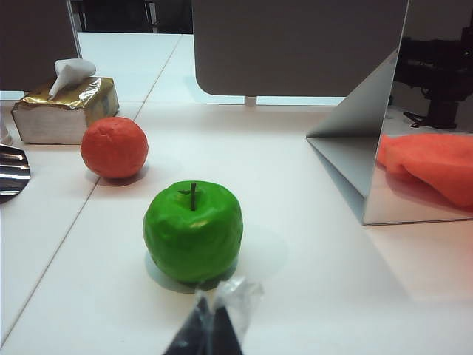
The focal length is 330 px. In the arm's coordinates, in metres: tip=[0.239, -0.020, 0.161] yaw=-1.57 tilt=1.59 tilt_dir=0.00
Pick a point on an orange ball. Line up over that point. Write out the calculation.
Orange ball: pixel (114, 147)
Going straight down, the gripper lands: below the picture
Offset right in the picture ≈ -0.133 m
Offset up in the picture ≈ 0.275 m
Picture right, in the arm's axes = (cos(yaw), sin(yaw)) = (cos(-1.57), sin(-1.57)) = (0.001, -1.000)
Picture up, in the arm's axes = (-sin(yaw), cos(yaw)) = (1.000, 0.001)
Move = offset right × picture right + offset up × picture up = -0.133 × (0.001, -1.000) + 0.275 × (1.000, 0.001) = (0.275, 0.133) m
Target = tip + move = (0.239, -0.020) + (0.275, 0.133) = (0.514, 0.113) m
Length of the move = √(0.275² + 0.133²) = 0.305 m
Lined up before the move (within 0.02 m)? 0.305 ≥ 0.02, so no
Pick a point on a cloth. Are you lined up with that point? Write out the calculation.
Cloth: pixel (439, 159)
Going straight down, the gripper lands: below the picture
Offset right in the picture ≈ 0.192 m
Offset up in the picture ≈ 0.223 m
Picture right, in the arm's axes = (cos(yaw), sin(yaw)) = (cos(-1.57), sin(-1.57)) = (0.001, -1.000)
Picture up, in the arm's axes = (-sin(yaw), cos(yaw)) = (1.000, 0.001)
Move = offset right × picture right + offset up × picture up = 0.192 × (0.001, -1.000) + 0.223 × (1.000, 0.001) = (0.223, -0.192) m
Target = tip + move = (0.239, -0.020) + (0.223, -0.192) = (0.462, -0.212) m
Length of the move = √(0.223² + (-0.192)²) = 0.294 m
Lined up (within 0.02 m)? 0.294 ≥ 0.02, so no
